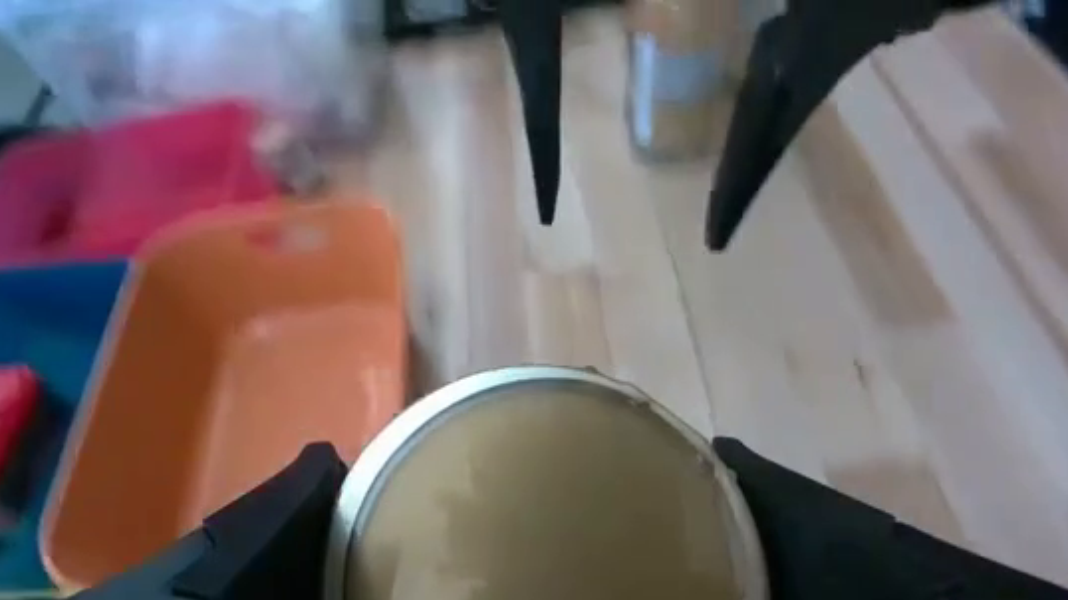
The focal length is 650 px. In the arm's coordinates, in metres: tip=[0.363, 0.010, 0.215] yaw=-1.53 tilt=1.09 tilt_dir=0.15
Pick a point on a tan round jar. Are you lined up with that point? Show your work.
Tan round jar: at (546, 537)
Where the gripper would land if lowered vertically: (522, 475)
Error right in the image ≈ 0.004 m
Error up in the image ≈ -0.018 m
Image right, in the arm's axes = (cos(yaw), sin(yaw)) = (cos(-1.53), sin(-1.53)) = (0.041, -0.999)
Image up, in the arm's axes = (-sin(yaw), cos(yaw)) = (0.999, 0.041)
Move = error right · image right + error up · image up = 0.004 · (0.041, -0.999) + (-0.018) · (0.999, 0.041) = (-0.018, -0.005) m
New position = tip + move = (0.363, 0.010) + (-0.018, -0.005) = (0.345, 0.005) m
Length of the move = √((-0.018)² + (-0.005)²) = 0.019 m
Lined up (within 0.02 m)? 0.019 < 0.02, so yes
